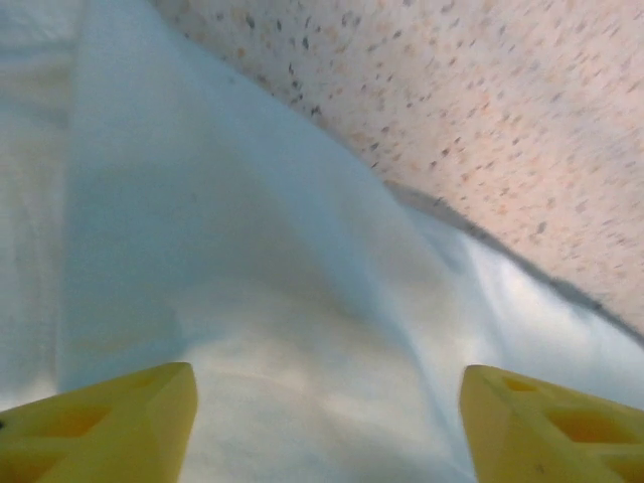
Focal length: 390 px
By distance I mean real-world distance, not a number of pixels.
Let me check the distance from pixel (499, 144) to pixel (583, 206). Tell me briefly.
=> Around 2.5 in, point to point.
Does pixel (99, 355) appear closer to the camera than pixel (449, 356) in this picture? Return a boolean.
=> true
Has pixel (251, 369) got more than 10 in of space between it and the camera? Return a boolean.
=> false
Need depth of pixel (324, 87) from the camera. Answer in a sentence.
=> That's 4.8 in.
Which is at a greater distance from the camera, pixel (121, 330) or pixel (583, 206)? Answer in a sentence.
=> It's pixel (583, 206).
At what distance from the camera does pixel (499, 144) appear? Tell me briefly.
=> 6.1 in.
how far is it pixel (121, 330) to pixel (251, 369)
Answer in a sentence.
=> It comes to 1.5 in.
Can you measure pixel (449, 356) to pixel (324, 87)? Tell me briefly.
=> approx 4.1 in
